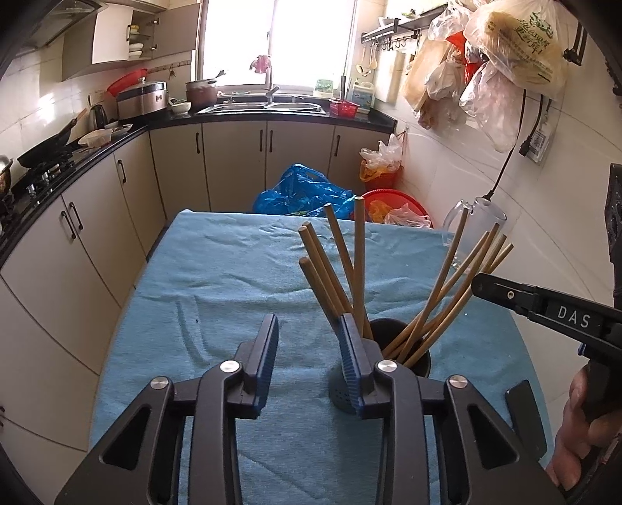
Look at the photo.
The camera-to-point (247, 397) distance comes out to 6.8 cm.
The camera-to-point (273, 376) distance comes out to 25.6 cm.
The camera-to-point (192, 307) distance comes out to 30.7 cm.
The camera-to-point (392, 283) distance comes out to 38.9 cm.
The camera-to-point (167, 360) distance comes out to 24.3 cm.
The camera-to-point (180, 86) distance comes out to 122.7 cm.
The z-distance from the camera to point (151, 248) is 128.7 cm.
